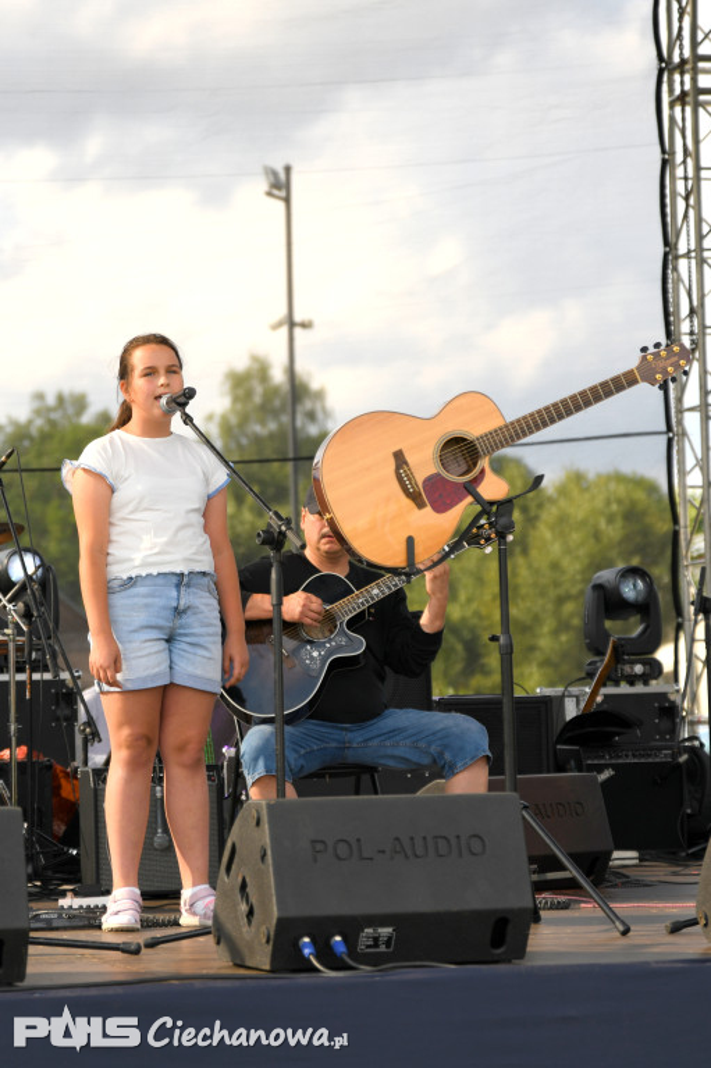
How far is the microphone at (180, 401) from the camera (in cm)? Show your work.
Edges: (160, 407), (196, 393)
True size across the view ≈ 9.2 cm
Size in pixels = √((196 − 160)² + (407 − 393)²) = 39 px
Focal length ≈ 2460 px
Distance from the camera = focal length × true size / size in pixels = 2460 × 9.2 / 39 = 580.3 cm
